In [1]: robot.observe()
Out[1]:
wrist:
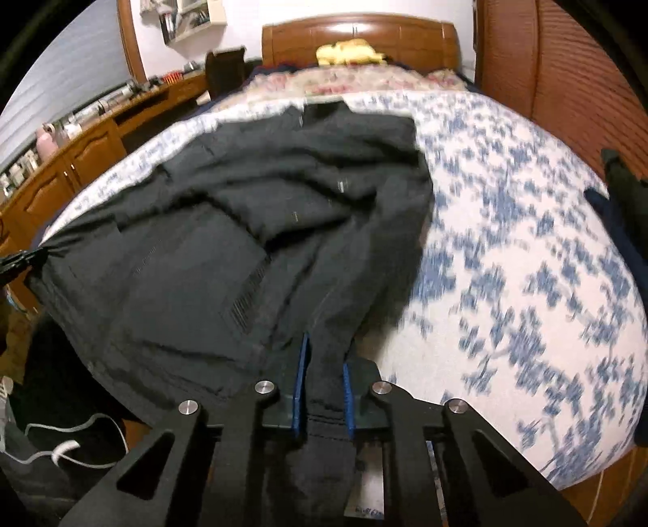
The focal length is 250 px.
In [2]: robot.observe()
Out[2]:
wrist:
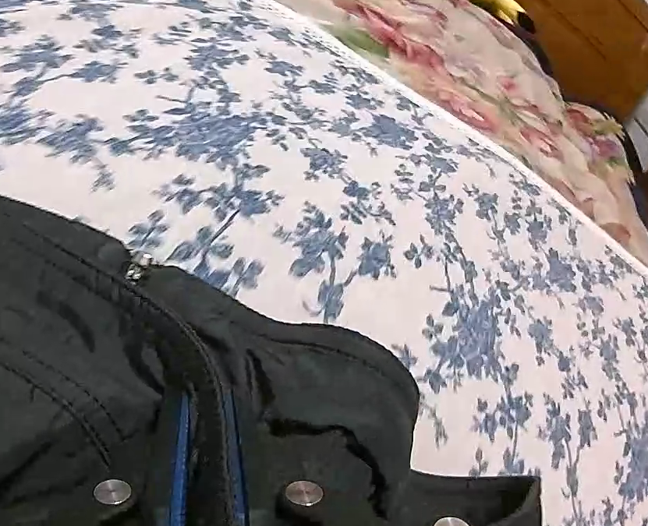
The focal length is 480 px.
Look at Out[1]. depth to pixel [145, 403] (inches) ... 5.3
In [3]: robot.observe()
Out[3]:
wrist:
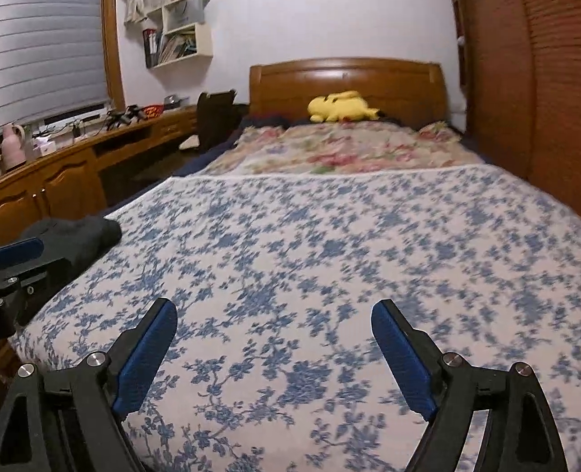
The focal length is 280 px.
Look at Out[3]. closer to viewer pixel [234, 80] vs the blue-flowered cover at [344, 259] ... blue-flowered cover at [344, 259]
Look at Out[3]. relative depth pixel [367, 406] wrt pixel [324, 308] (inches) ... -5.1
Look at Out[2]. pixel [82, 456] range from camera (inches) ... 5.2
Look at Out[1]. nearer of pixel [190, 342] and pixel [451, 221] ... pixel [190, 342]
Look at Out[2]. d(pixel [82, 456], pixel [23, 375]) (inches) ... 1.4
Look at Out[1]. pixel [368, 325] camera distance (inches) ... 6.4
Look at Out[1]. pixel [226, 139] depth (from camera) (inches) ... 15.5
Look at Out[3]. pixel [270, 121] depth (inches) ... 68.4
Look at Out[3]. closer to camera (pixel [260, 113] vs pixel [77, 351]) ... pixel [77, 351]
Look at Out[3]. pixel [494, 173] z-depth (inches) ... 25.9
